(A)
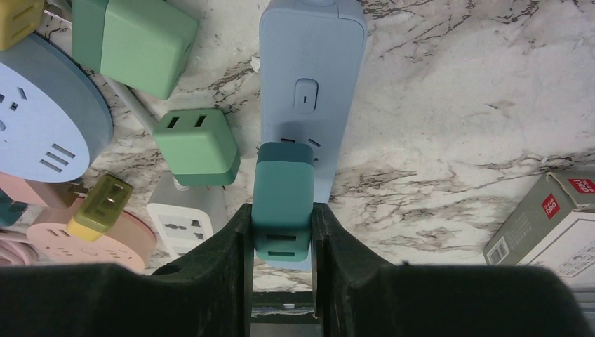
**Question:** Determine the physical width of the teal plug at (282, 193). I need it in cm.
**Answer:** approximately 2.5 centimeters

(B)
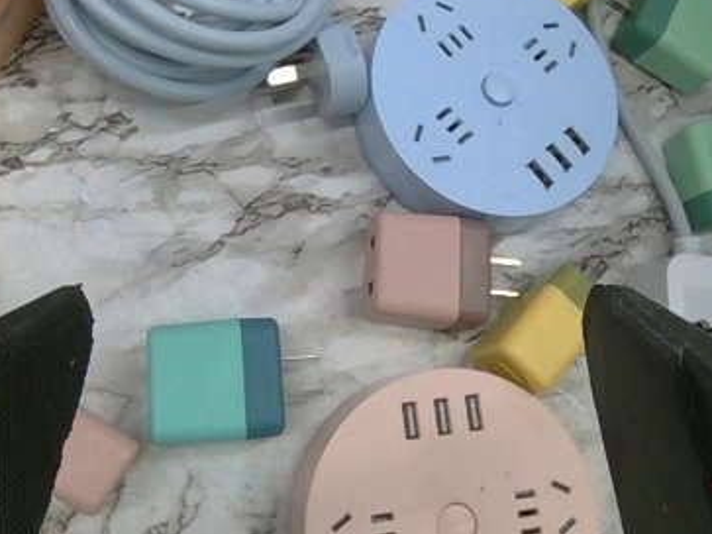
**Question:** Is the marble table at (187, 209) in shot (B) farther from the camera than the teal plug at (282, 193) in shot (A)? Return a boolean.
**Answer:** true

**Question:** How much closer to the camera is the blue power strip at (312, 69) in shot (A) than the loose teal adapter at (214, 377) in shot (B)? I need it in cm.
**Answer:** 15.5 centimeters

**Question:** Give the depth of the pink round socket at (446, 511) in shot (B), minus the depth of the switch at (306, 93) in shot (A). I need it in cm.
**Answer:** 15.2 centimeters

